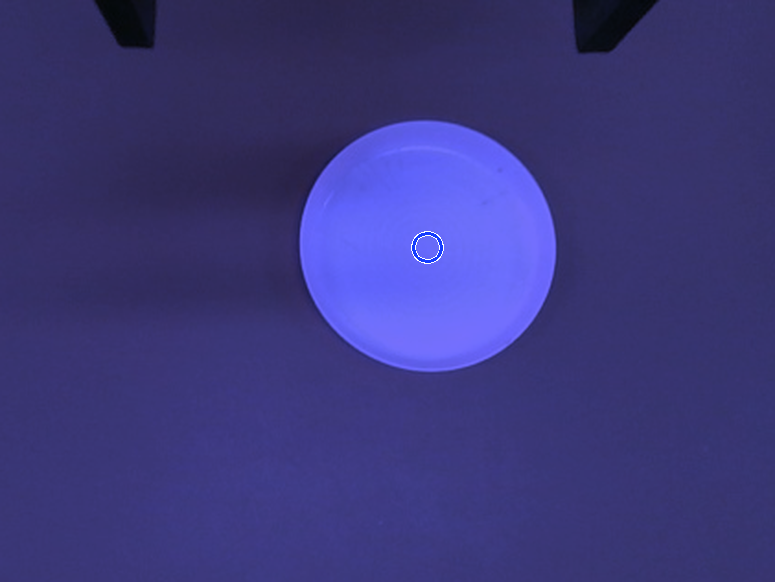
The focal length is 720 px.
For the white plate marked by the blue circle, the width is 18.6 cm.
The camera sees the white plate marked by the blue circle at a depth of 52.9 cm.
